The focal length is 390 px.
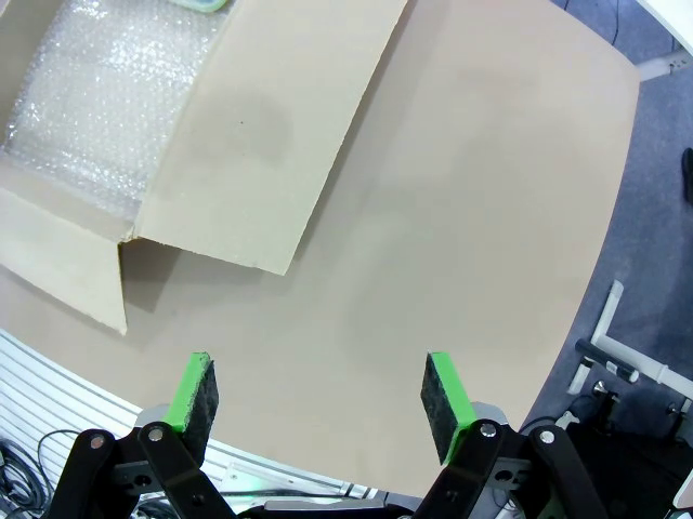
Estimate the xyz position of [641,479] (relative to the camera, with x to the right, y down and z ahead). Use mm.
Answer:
(1020, 733, 928)

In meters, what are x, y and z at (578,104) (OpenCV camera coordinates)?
(0.256, -0.181, 0.353)

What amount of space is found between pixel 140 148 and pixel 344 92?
198mm

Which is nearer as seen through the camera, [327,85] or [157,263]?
[327,85]

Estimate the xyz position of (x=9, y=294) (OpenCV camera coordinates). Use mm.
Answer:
(-402, 32, 341)

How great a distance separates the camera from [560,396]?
1.318m

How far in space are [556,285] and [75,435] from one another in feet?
2.481

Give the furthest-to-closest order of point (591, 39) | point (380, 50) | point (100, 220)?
point (591, 39) → point (380, 50) → point (100, 220)

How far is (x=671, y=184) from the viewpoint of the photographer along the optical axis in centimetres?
122.1

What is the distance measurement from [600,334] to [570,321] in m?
1.136

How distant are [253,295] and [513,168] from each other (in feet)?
0.927

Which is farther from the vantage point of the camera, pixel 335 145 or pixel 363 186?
pixel 363 186

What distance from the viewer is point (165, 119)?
321 millimetres

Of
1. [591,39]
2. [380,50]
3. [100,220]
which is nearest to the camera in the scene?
[100,220]

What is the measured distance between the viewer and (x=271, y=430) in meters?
0.382

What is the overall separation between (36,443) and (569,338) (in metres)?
1.606

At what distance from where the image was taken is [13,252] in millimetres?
277

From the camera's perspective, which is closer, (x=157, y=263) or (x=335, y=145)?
(x=335, y=145)

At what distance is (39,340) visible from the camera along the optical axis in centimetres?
35.1

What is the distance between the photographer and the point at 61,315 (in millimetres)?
349

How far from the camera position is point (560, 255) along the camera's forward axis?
373mm

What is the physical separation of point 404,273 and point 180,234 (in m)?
0.203

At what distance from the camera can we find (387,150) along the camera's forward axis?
1.139 feet
